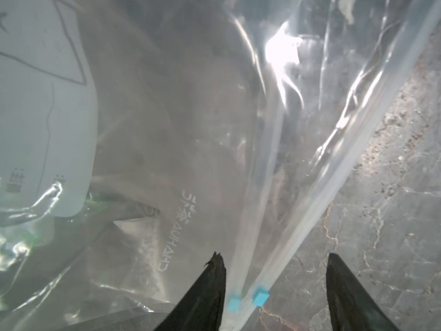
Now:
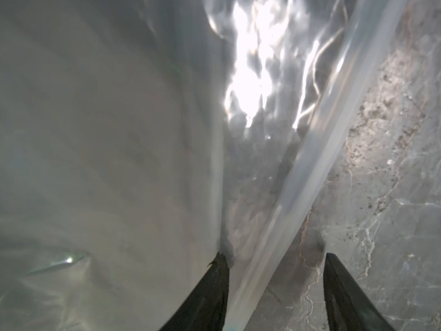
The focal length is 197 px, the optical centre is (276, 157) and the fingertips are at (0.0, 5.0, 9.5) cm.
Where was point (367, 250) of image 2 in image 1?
[377, 227]
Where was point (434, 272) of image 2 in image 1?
[428, 249]
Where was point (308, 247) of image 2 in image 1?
[332, 220]
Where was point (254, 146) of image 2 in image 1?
[302, 137]
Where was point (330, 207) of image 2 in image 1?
[352, 189]
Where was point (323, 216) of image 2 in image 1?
[346, 195]
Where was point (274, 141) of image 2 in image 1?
[318, 135]
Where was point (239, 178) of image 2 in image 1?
[287, 161]
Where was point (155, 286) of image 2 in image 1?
[206, 241]
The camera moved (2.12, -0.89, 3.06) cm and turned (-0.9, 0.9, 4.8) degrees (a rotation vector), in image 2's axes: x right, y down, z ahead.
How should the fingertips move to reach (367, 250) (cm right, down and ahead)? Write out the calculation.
In image 1: (377, 227)
Lens distortion: small
Without the rotation = (377, 227) rotated by (0.9, -0.9, -4.8) degrees = (378, 215)
Disparity in y = 215 - 250 = -35 px
Pixels from centre = 215 - 157 = 58 px
Depth = (focal length · move down - pixels from centre · move ahead) / disparity = (197 · (-0.89) - 58 · 3.06) / (-35) = (-175.33 - 177.48) / (-35) = -352.81 / (-35) = 10.1 cm
Right of the camera ≈ 4.7 cm
Down from the camera ≈ 4.5 cm
Offset = (right, down, depth) - fingertips = (4.7, 4.5, 10.1) - (0.0, 5.0, 9.5) = (4.7, -0.5, 0.6) cm
Is that point where the fingertips would close? maybe
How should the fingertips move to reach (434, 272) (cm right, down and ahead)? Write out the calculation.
In image 1: (428, 249)
Lens distortion: small
Without the rotation = (428, 249) rotated by (0.9, -0.9, -4.8) degrees = (429, 232)
Disparity in y = 232 - 272 = -40 px
Pixels from centre = 232 - 157 = 75 px
Depth = (focal length · move down - pixels from centre · move ahead) / disparity = (197 · (-0.89) - 75 · 3.06) / (-40) = (-175.33 - 229.5) / (-40) = -404.83 / (-40) = 10.1 cm
Right of the camera ≈ 8.1 cm
Down from the camera ≈ 5.5 cm
Offset = (right, down, depth) - fingertips = (8.1, 5.5, 10.1) - (0.0, 5.0, 9.5) = (8.1, 0.5, 0.6) cm
Is that point where the fingertips would close? no
